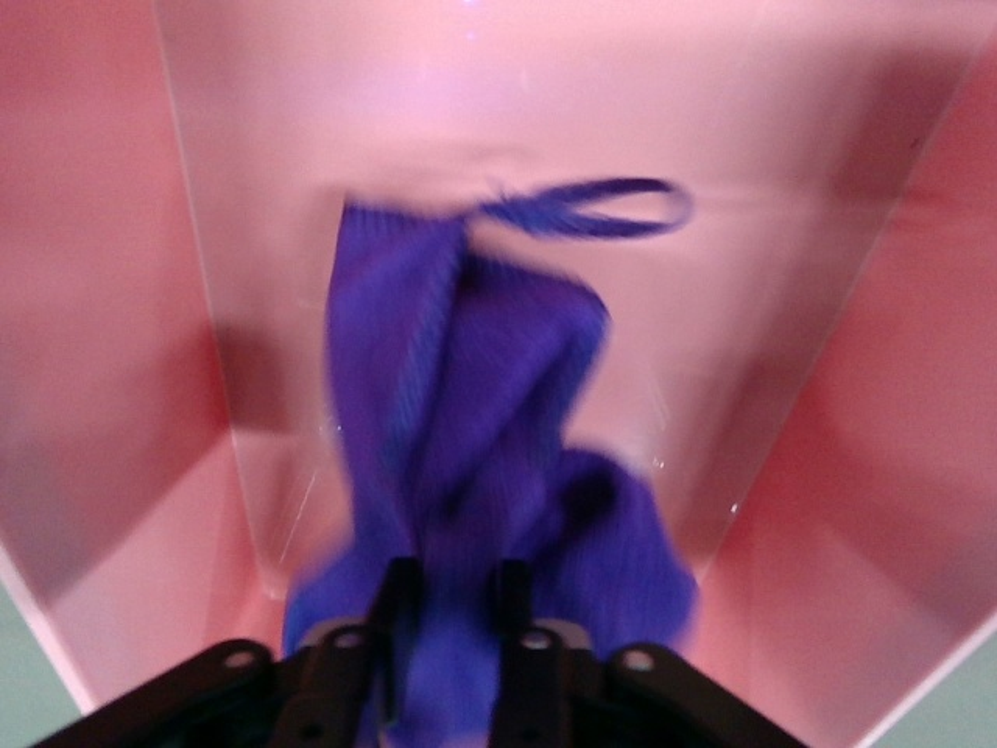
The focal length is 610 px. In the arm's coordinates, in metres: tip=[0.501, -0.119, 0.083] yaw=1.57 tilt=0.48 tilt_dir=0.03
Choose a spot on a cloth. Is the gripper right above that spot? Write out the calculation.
Cloth: pixel (461, 351)
Where the gripper would land: (462, 595)
Error right in the image ≈ 0.002 m
Error up in the image ≈ 0.056 m
Image right, in the arm's axes = (cos(yaw), sin(yaw)) = (cos(1.57), sin(1.57)) = (0.001, 1.000)
Image up, in the arm's axes = (-sin(yaw), cos(yaw)) = (-1.000, 0.001)
Move = error right · image right + error up · image up = 0.002 · (0.001, 1.000) + 0.056 · (-1.000, 0.001) = (-0.056, 0.002) m
New position = tip + move = (0.501, -0.119) + (-0.056, 0.002) = (0.445, -0.117) m
Length of the move = √((-0.056)² + 0.002²) = 0.056 m
Lined up (within 0.02 m)? 0.056 ≥ 0.02, so no
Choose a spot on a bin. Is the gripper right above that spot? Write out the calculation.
Bin: pixel (795, 381)
Where the gripper would land: (462, 595)
Error right in the image ≈ 0.122 m
Error up in the image ≈ 0.014 m
Image right, in the arm's axes = (cos(yaw), sin(yaw)) = (cos(1.57), sin(1.57)) = (0.001, 1.000)
Image up, in the arm's axes = (-sin(yaw), cos(yaw)) = (-1.000, 0.001)
Move = error right · image right + error up · image up = 0.122 · (0.001, 1.000) + 0.014 · (-1.000, 0.001) = (-0.014, 0.122) m
New position = tip + move = (0.501, -0.119) + (-0.014, 0.122) = (0.487, 0.003) m
Length of the move = √((-0.014)² + 0.122²) = 0.123 m
Lined up (within 0.02 m)? 0.123 ≥ 0.02, so no
